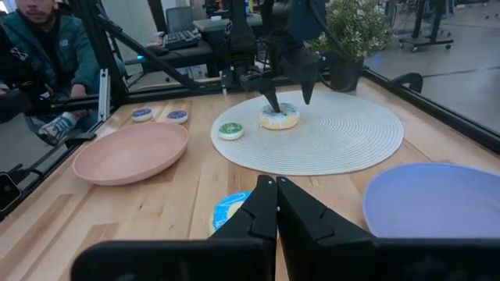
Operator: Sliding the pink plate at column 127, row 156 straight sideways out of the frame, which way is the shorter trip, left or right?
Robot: left
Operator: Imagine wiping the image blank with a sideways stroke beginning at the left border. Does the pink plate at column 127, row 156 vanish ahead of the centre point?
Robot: yes
